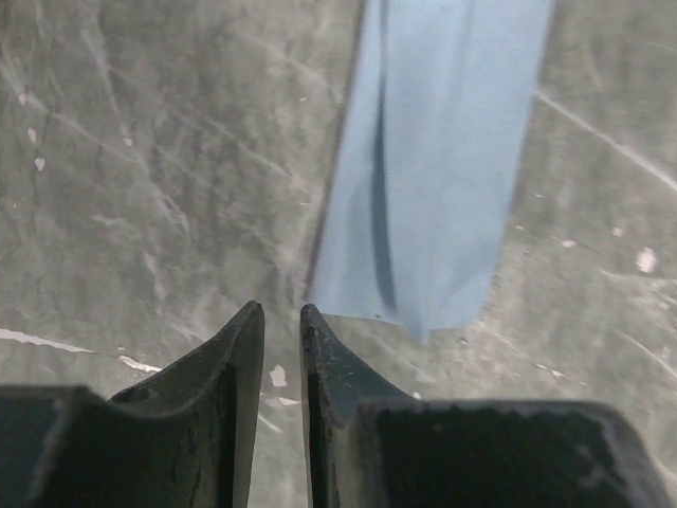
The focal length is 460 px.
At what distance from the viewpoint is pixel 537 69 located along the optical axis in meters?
0.165

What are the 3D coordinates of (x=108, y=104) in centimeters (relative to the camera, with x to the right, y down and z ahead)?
(-8.5, -5.5, 16.1)

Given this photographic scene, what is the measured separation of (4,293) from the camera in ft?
0.554

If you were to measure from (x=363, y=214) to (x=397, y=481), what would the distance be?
0.141 metres

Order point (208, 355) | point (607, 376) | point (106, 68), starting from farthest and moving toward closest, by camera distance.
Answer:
point (607, 376)
point (106, 68)
point (208, 355)

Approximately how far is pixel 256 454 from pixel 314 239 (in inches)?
3.55

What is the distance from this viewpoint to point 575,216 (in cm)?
17.2

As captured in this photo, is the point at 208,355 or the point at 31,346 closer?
the point at 208,355

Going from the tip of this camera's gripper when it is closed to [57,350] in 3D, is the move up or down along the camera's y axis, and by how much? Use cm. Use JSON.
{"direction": "down", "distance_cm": 2.0}

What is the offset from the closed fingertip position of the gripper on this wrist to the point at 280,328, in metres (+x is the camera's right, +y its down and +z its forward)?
(-0.003, 0.010, 0.026)

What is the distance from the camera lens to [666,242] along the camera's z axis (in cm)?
17.4

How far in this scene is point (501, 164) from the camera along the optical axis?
16.8cm

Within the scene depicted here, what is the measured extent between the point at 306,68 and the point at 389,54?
0.096ft

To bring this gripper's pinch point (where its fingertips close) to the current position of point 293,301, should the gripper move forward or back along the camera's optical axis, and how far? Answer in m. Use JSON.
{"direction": "forward", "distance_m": 0.025}

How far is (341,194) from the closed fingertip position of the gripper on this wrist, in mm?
49

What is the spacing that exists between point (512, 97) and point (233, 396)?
14.0 centimetres

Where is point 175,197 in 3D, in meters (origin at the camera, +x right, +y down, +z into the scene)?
(-0.061, -0.021, 0.166)

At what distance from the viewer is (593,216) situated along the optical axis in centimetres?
17.2

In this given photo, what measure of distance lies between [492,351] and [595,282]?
1.77 inches

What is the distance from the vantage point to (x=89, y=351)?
173mm

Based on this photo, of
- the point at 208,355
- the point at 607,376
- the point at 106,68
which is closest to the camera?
the point at 208,355

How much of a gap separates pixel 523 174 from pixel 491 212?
1.7 centimetres

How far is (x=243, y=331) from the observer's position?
0.109m

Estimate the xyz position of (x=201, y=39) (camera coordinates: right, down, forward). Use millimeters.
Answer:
(-49, -77, 159)

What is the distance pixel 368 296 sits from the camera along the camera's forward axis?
174mm

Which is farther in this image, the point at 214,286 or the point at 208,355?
the point at 214,286
